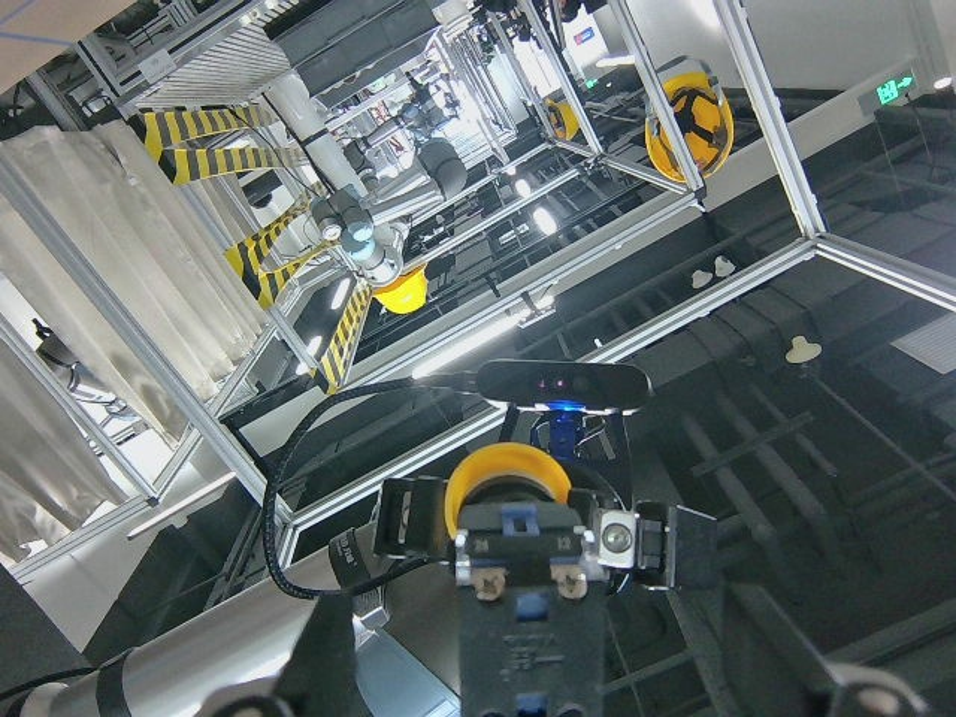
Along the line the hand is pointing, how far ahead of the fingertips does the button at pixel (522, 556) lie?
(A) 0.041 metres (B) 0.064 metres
(B) 0.064 metres
